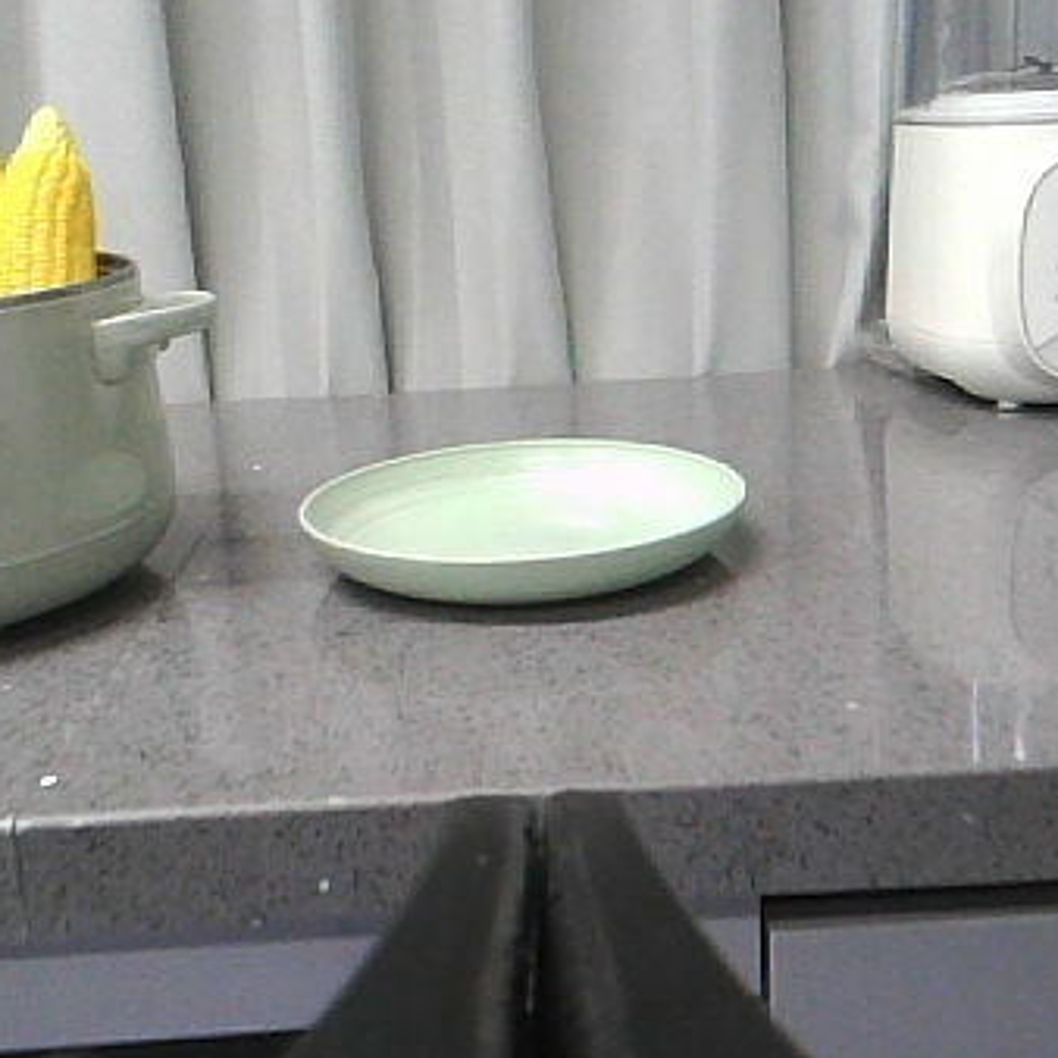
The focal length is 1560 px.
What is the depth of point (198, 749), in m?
0.512
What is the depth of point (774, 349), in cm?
108.6
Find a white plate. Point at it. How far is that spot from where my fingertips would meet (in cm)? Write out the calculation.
Where the fingertips would meet: pixel (545, 917), depth ≈ 12.0 cm
White plate: pixel (518, 521), depth ≈ 71.9 cm
Forward = object depth − fingertip depth = 71.9 − 12.0 = 59.9 cm
Right of the fingertips ≈ -1.2 cm
Down from the fingertips ≈ -3.2 cm
Straight-line distance = √(forward² + right² + down²) = √(59.9² + (-1.2)² + (-3.2)²) = 60.0 cm
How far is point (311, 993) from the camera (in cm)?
49.9
